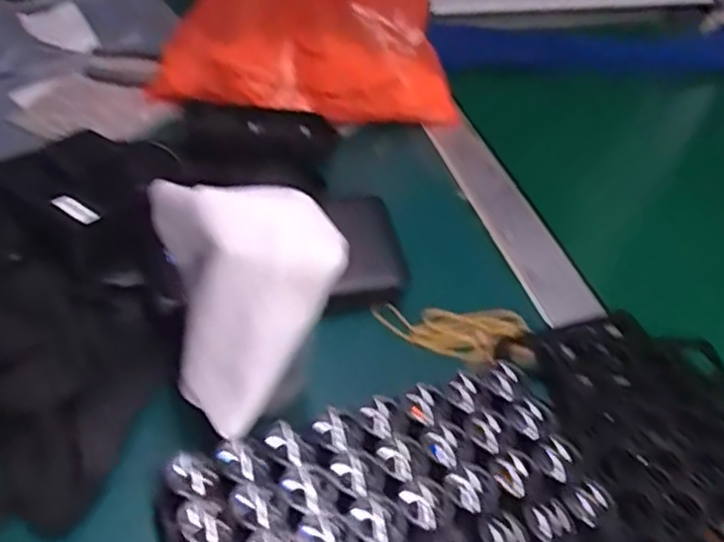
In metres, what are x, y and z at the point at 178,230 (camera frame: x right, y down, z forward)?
(-0.083, -0.018, 0.314)

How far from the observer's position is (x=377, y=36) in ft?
1.683

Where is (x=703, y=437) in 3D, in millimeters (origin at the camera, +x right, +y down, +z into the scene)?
(180, 88, 386)

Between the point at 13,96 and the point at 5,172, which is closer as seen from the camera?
the point at 5,172

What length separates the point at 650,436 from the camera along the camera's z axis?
0.386m

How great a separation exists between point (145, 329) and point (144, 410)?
0.052 metres

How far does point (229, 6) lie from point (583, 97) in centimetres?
48.4

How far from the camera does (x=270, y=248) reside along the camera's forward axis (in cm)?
29.6

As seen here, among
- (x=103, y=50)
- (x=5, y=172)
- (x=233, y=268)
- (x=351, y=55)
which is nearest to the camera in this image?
(x=233, y=268)

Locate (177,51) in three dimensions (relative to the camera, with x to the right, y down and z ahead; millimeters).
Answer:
(-139, -165, 525)

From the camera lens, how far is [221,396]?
0.321 m

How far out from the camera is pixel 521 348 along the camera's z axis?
0.430m

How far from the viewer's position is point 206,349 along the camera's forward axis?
31.4 cm

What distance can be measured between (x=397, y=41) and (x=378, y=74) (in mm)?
27

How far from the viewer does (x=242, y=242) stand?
29.2cm

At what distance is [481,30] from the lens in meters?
0.702

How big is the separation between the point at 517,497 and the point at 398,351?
0.118 metres

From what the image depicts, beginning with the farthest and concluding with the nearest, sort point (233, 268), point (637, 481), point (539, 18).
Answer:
point (539, 18) → point (637, 481) → point (233, 268)

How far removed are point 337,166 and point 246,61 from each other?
4.29 inches

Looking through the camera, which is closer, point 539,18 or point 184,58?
point 184,58

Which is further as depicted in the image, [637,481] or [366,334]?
[366,334]

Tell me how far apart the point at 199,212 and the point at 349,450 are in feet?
0.434

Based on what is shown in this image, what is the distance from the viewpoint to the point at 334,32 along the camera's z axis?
0.503m
